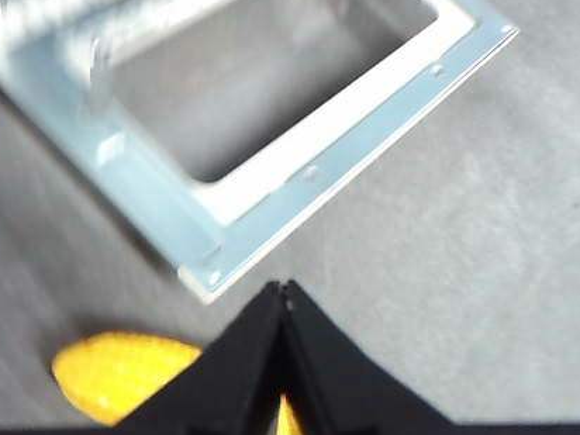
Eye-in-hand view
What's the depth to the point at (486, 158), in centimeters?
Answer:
About 42.4 cm
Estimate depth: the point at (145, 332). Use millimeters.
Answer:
About 302 mm
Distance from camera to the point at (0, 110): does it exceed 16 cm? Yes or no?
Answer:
Yes
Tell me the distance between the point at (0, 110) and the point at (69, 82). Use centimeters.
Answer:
About 5.2 cm
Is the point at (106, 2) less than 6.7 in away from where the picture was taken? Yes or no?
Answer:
No
